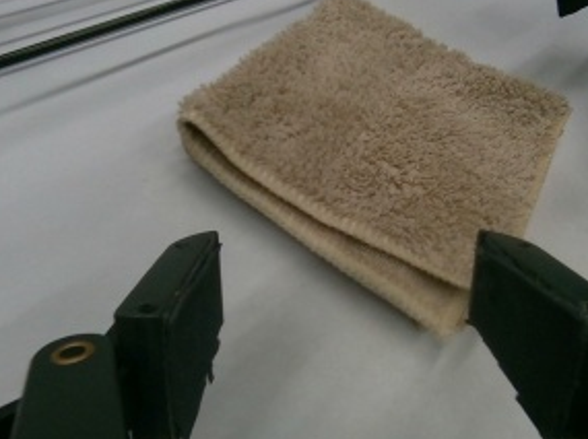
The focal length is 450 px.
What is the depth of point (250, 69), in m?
0.18
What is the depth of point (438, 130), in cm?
18.5
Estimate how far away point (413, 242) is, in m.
0.15
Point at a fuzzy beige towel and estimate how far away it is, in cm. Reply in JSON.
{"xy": [370, 137], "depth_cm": 17.6}
